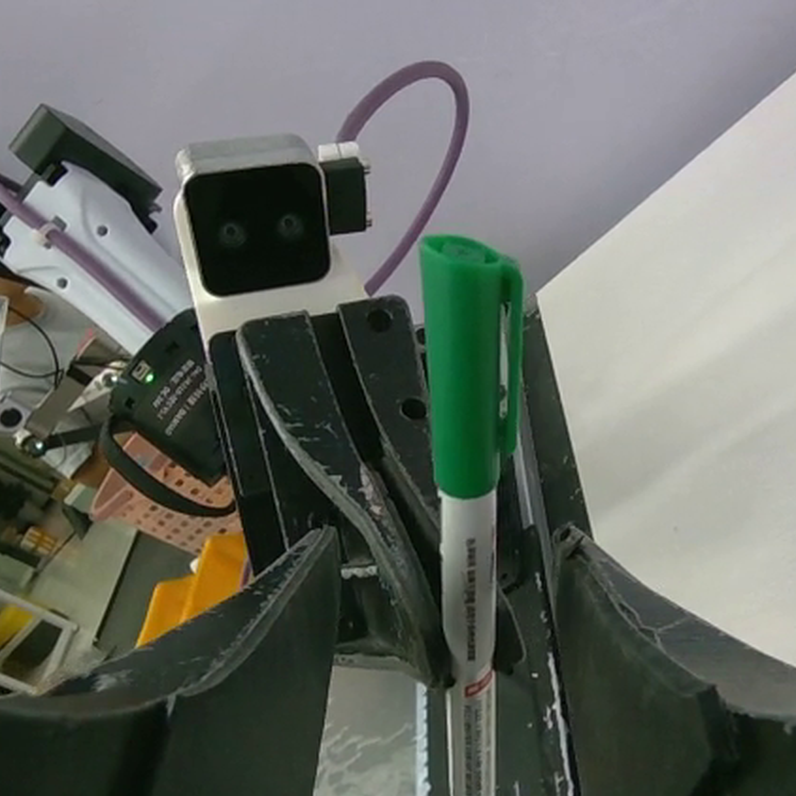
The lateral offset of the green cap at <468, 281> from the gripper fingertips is 0.4 centimetres right.
